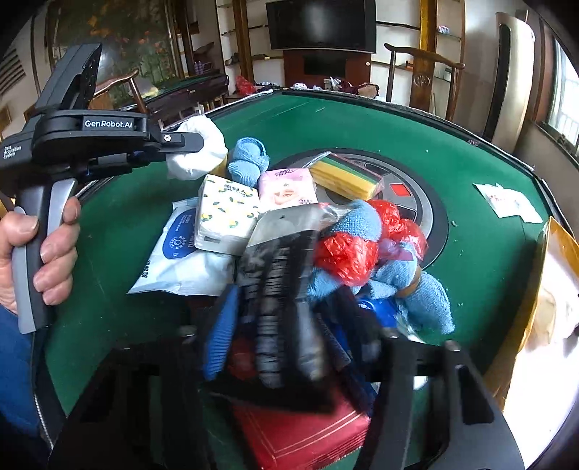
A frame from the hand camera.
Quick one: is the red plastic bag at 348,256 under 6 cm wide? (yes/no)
Yes.
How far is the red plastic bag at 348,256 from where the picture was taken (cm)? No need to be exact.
11 cm.
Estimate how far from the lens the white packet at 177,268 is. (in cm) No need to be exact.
15 cm.
